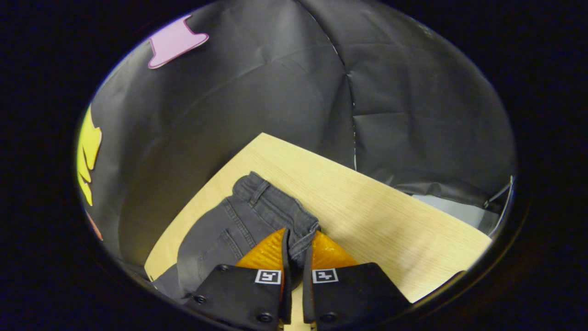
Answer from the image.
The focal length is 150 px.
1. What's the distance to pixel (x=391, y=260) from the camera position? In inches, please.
3.9
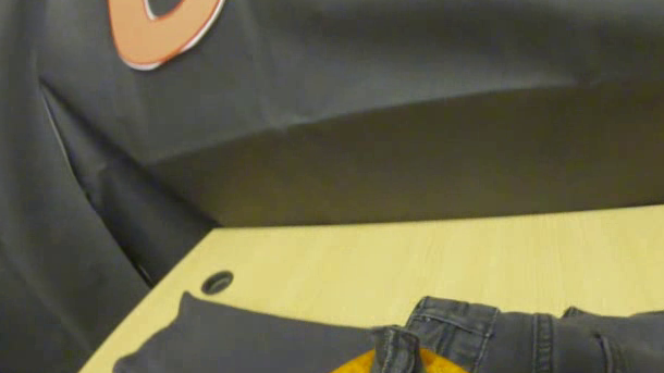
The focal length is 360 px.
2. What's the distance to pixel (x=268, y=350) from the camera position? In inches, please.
11.5
